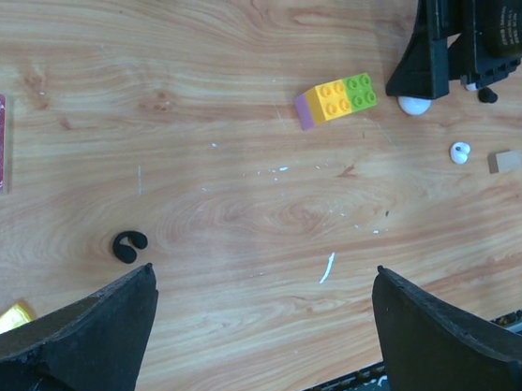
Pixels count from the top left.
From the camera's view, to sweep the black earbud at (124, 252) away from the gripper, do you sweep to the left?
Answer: Yes
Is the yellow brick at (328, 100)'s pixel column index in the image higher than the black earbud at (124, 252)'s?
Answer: Yes
